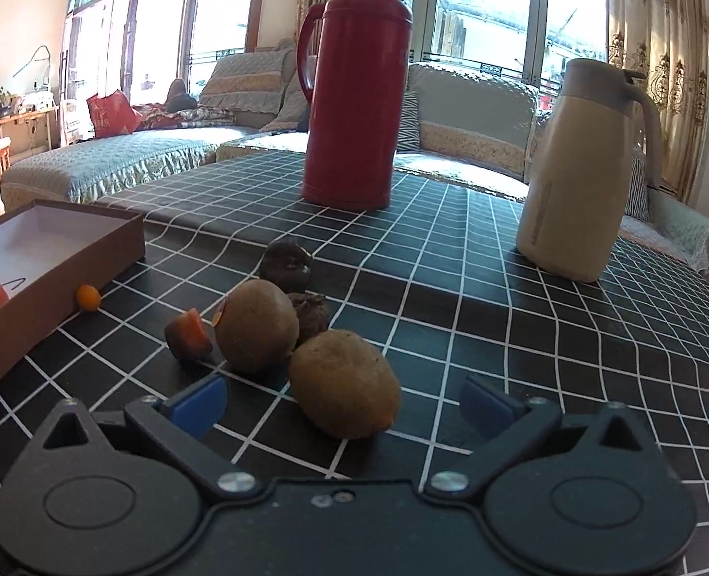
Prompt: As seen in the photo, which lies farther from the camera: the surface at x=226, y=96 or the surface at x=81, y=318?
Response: surface at x=226, y=96

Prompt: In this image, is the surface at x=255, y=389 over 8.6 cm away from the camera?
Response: yes

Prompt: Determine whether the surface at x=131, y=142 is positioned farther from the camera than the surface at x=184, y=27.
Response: no

